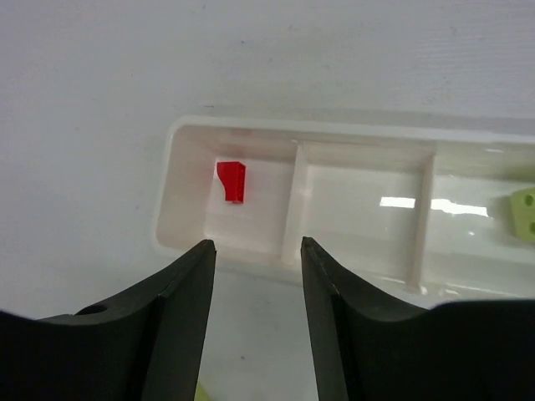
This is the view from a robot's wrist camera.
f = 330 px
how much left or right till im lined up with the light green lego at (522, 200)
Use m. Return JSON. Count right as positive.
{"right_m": 0.157}
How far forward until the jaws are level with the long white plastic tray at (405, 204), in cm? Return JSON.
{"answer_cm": 7.0}
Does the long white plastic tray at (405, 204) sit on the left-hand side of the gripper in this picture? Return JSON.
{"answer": false}
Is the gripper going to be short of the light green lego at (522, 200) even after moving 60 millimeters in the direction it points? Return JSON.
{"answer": false}
